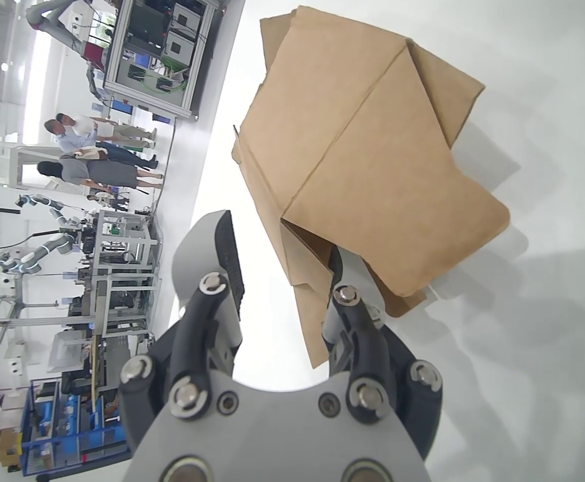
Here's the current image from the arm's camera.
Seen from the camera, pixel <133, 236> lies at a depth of 3432 millimeters.
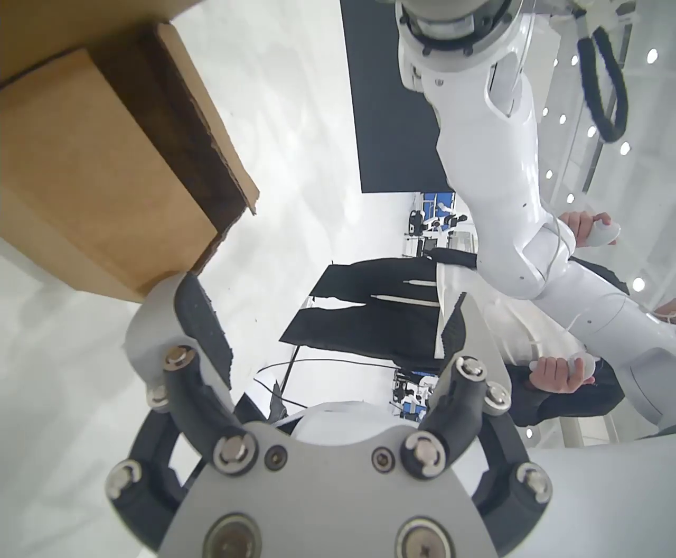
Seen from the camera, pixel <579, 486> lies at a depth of 213 millimeters.
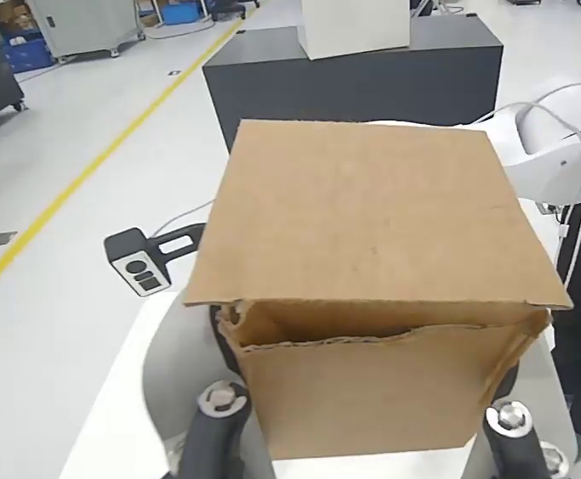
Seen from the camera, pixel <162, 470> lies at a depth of 512 millimeters.
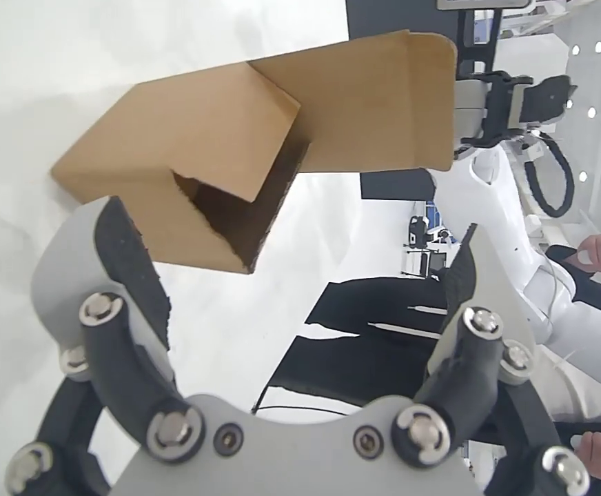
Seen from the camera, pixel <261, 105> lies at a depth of 157 millimeters.
